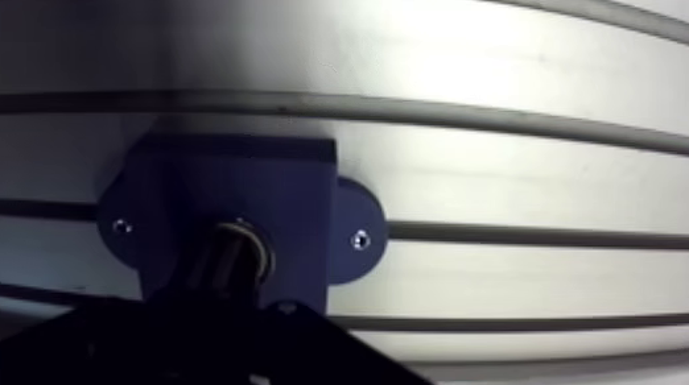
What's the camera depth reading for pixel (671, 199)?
The depth is 205 millimetres.
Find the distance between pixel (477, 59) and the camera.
178 millimetres or so.
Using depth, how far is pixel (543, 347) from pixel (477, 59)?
Approximately 152 millimetres.
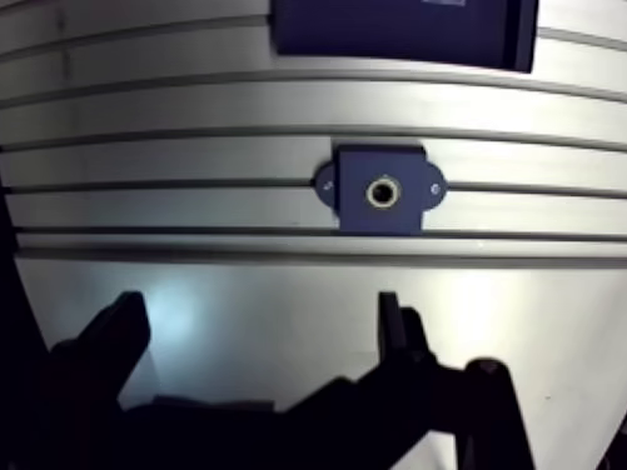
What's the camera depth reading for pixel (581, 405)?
The depth is 527 millimetres.
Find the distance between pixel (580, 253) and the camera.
447 millimetres or so.
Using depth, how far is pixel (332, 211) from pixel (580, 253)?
Approximately 264 millimetres.
